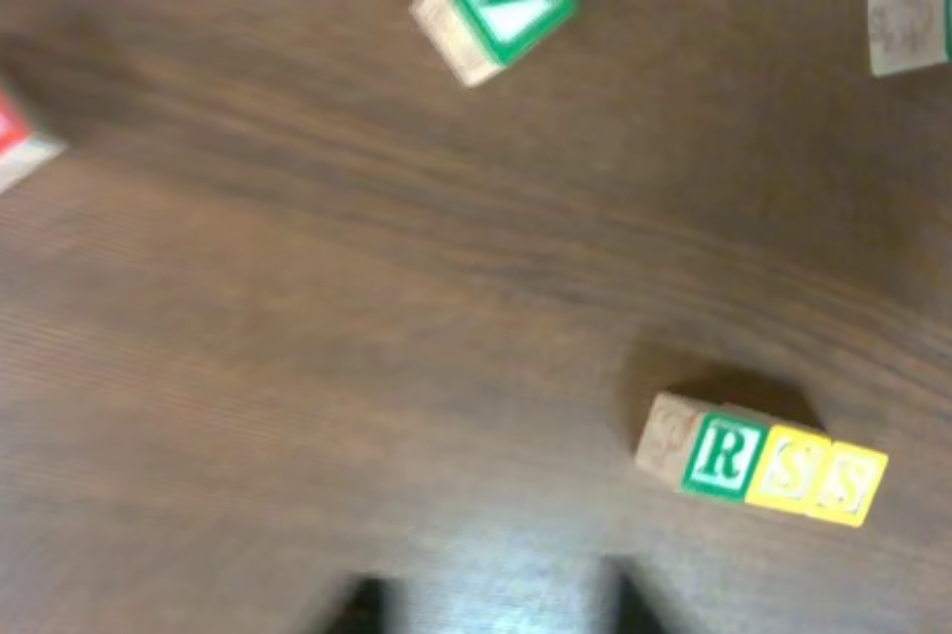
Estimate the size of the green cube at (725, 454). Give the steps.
Actual size ~ 3.0 cm
Edges: (712, 495), (738, 417)
Size in the image = sqrt((738 - 712)**2 + (495 - 417)**2) = 82 px
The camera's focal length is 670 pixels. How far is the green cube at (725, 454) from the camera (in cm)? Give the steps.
Depth = focal length * actual size / size in the image = 670 * 3.0 / 82 = 24.5 cm
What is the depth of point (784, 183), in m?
0.257
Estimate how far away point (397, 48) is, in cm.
20.7
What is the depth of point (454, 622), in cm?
25.7
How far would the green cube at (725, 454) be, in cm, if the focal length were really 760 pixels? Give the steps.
Depth = focal length * actual size / size in the image = 760 * 3.0 / 82 = 27.8 cm
